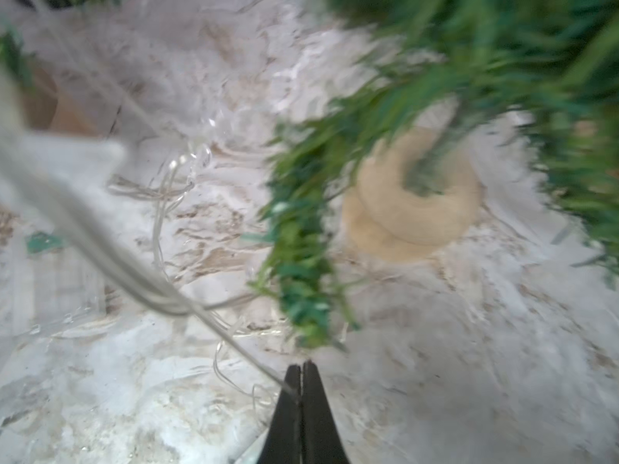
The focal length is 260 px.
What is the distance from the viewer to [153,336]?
0.622 feet

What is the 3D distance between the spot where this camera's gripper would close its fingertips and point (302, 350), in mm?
105

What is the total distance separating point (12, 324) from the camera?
0.605 feet

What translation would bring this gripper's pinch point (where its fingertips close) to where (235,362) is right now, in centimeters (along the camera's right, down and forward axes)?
(-5.2, 3.9, 9.3)

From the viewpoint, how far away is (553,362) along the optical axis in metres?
0.21

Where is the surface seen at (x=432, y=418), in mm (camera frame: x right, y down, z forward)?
(87, 123, 187)

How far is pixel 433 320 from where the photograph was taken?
0.21 meters

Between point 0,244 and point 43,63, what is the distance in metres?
0.19

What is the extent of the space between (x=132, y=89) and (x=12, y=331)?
0.22 meters

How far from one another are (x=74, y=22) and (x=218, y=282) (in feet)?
1.09

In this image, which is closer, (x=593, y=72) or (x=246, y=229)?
(x=593, y=72)

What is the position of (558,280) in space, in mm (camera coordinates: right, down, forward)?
(213, 39, 229)

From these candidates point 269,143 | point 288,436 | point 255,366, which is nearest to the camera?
point 288,436

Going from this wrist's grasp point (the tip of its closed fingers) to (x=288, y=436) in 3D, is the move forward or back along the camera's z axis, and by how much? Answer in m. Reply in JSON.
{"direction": "back", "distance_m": 0.032}

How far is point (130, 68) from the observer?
0.27m

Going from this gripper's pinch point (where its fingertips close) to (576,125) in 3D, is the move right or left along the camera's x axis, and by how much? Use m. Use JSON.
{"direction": "right", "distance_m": 0.094}

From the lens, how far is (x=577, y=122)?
9.1cm

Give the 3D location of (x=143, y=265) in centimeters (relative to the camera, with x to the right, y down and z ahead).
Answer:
(-13.3, 2.5, 20.4)

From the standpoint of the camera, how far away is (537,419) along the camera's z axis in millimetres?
193

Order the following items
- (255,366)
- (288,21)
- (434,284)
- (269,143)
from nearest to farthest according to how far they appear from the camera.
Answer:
1. (255,366)
2. (434,284)
3. (269,143)
4. (288,21)

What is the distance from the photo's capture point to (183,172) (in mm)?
235

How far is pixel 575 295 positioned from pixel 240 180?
11.92 inches

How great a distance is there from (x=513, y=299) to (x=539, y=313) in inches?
0.84

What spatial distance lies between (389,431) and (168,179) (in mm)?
256

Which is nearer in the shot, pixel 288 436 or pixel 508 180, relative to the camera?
pixel 288 436

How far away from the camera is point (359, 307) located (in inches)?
8.20
